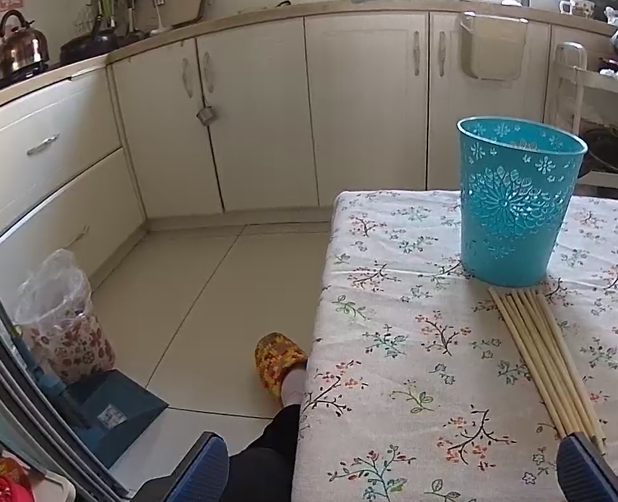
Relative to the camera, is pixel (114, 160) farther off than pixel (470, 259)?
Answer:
yes
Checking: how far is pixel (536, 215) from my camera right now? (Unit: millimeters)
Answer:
Its depth is about 343 mm.
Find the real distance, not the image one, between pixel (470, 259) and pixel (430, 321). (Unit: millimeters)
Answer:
The distance is about 98 mm.
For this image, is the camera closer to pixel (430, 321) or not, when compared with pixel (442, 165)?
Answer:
yes
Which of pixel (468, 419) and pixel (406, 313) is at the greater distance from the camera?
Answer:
The more distant is pixel (406, 313).
